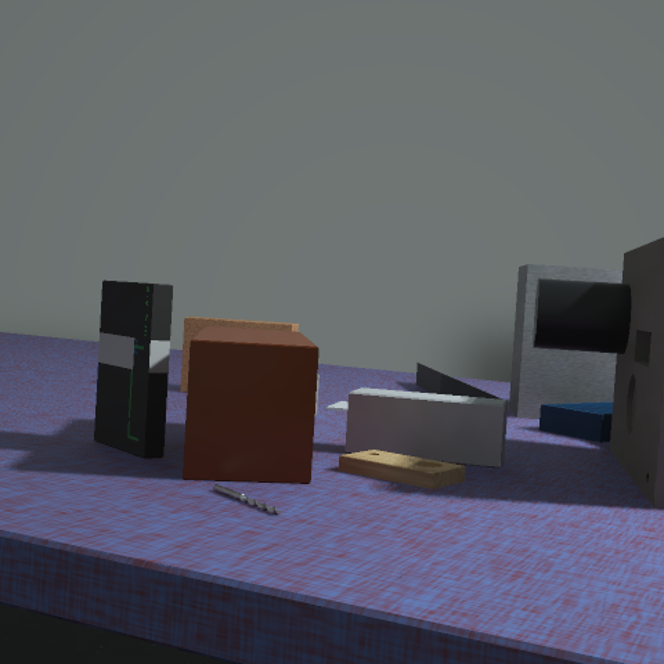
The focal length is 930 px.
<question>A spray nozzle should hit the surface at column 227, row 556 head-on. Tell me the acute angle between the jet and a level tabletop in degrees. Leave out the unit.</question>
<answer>90</answer>
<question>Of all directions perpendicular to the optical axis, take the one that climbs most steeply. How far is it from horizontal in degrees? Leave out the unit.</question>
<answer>88</answer>
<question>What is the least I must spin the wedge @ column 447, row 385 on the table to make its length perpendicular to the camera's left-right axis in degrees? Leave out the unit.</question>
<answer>5</answer>
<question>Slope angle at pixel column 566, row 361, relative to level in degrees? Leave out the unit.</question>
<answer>90</answer>
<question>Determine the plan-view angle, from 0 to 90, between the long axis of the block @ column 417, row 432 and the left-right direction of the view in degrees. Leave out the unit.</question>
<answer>15</answer>
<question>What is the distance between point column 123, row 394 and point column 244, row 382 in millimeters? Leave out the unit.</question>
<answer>110</answer>
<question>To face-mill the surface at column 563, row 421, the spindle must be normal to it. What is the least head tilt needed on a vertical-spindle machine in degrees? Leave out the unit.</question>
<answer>90</answer>
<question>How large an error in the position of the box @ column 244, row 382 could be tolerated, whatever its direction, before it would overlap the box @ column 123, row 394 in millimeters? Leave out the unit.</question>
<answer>15</answer>
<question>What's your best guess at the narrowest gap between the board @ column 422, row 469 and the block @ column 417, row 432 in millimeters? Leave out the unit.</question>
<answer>27</answer>
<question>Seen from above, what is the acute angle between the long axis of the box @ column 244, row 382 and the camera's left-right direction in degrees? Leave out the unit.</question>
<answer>85</answer>
